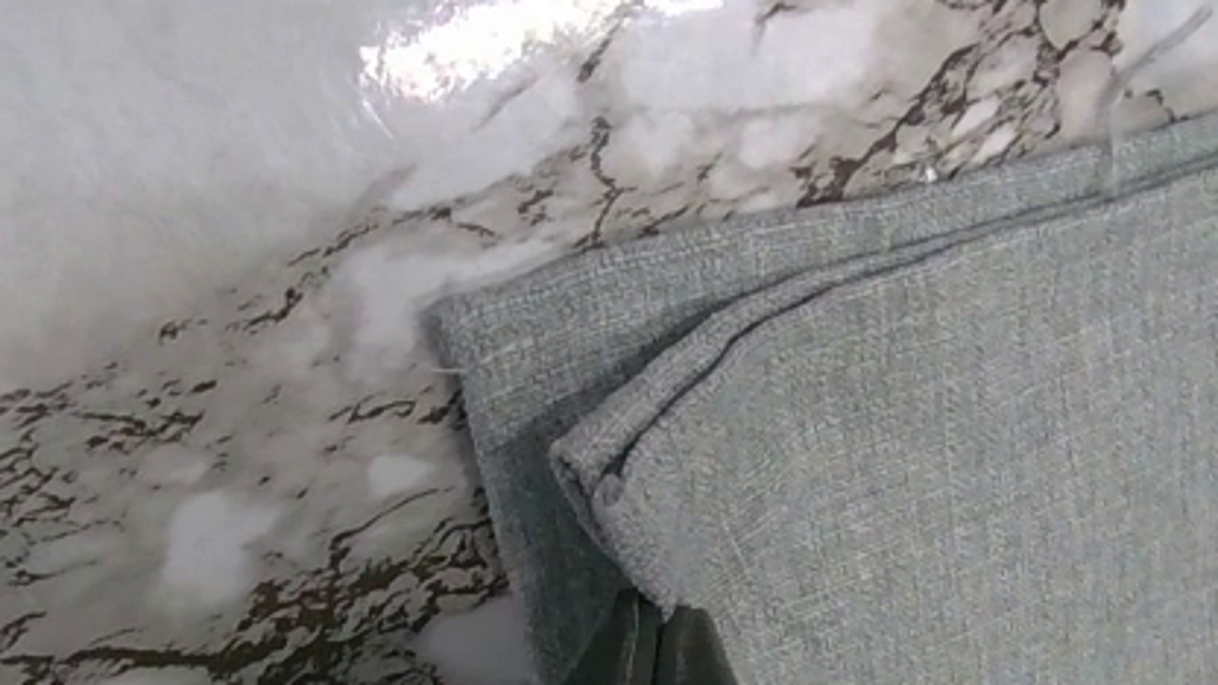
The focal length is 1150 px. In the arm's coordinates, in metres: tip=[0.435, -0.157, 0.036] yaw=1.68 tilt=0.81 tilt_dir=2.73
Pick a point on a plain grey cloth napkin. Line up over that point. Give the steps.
Plain grey cloth napkin: at (1181, 504)
Spot straight below the gripper: (624, 603)
Gap right in the picture ≈ 0.106 m
Gap up in the picture ≈ 0.003 m
Picture right, in the arm's axes = (cos(yaw), sin(yaw)) = (cos(1.68), sin(1.68)) = (-0.109, 0.994)
Picture up, in the arm's axes = (-sin(yaw), cos(yaw)) = (-0.994, -0.109)
Move = gap right × picture right + gap up × picture up = 0.106 × (-0.109, 0.994) + 0.003 × (-0.994, -0.109) = (-0.015, 0.105) m
Goal = tip + move = (0.435, -0.157) + (-0.015, 0.105) = (0.420, -0.052) m
Length of the move = √((-0.015)² + 0.105²) = 0.106 m
Lined up to begin with (within 0.02 m)? 0.106 ≥ 0.02, so no
